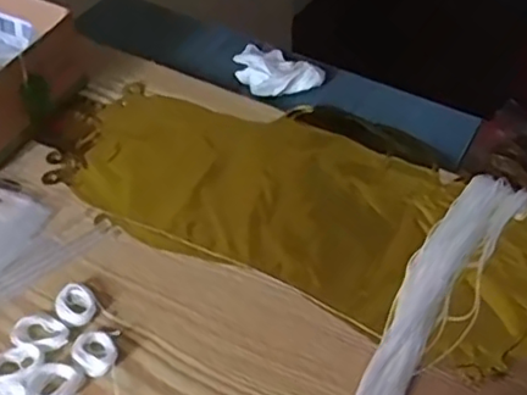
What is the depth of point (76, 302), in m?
0.44
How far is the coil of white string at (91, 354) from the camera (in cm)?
42.4
